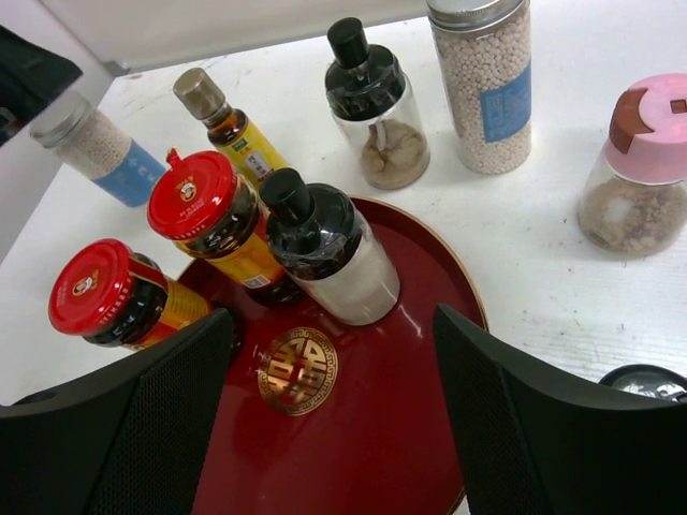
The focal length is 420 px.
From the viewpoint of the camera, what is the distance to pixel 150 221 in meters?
0.270

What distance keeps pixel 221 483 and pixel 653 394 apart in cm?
28.7

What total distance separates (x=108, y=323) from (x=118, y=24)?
625 mm

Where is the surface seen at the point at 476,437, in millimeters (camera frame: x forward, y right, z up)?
(101, 32, -43)

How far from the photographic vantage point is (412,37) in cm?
47.0

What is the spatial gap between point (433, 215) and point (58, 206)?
53.3 cm

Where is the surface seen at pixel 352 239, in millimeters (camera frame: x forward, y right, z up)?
(251, 4, 13)

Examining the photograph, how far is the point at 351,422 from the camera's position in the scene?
0.302 m

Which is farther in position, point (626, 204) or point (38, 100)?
point (38, 100)

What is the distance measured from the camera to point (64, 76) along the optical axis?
1.034ft

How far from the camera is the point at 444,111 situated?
0.403m

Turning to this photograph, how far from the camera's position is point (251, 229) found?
0.285m

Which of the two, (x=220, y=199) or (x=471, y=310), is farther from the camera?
(x=471, y=310)

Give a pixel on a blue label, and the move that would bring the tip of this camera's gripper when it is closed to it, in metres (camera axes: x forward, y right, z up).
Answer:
[131,175], offset (0.270, -0.209, 0.105)

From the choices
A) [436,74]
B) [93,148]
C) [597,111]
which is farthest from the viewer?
[436,74]

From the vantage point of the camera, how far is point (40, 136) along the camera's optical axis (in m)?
0.366

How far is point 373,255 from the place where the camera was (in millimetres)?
278

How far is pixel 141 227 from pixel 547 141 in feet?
1.441
